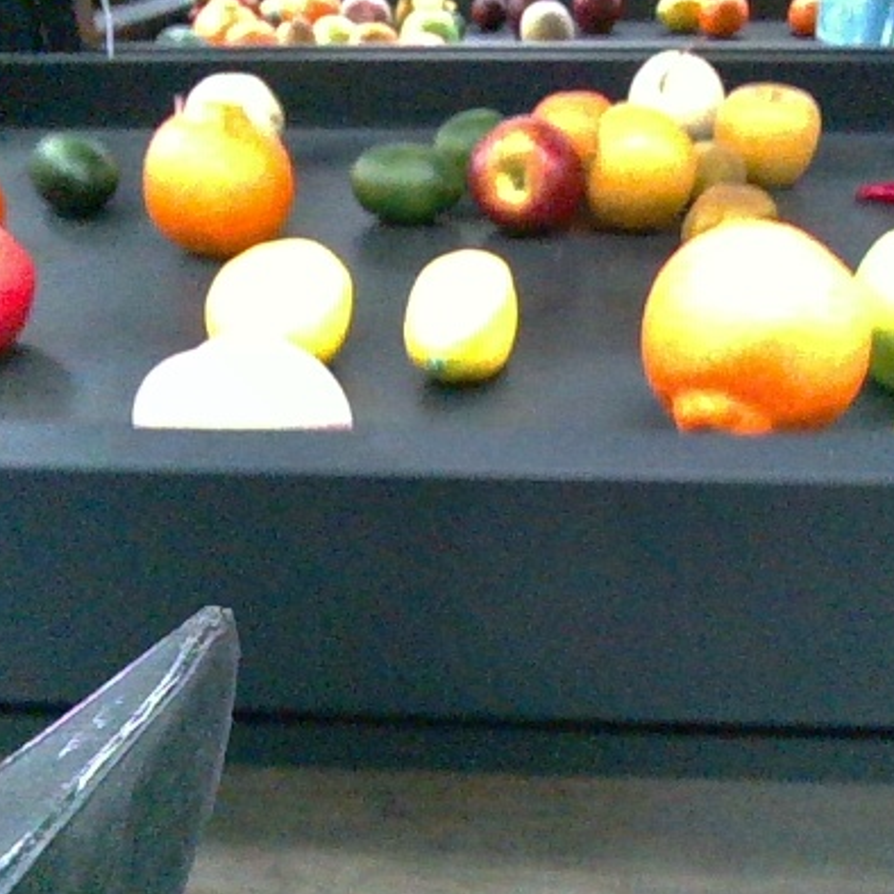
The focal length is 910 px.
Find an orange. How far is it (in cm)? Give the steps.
Location: (758, 318)
Edges: (643, 327), (870, 327)
Size in pixels = 870 − 643 = 227 px
Physical size ≈ 8.9 cm
Depth = focal length × physical size / size in pixels = 910 × 8.9 / 227 = 35.7 cm
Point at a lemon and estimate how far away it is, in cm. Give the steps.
Location: (284, 289)
Edges: (215, 278), (352, 308)
Size in pixels = √((352 − 215)² + (308 − 278)²) = 140 px
Physical size ≈ 7.0 cm
Depth = focal length × physical size / size in pixels = 910 × 7.0 / 140 = 45.5 cm
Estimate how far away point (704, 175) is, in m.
0.656
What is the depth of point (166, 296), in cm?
54.6
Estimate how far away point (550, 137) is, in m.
0.612
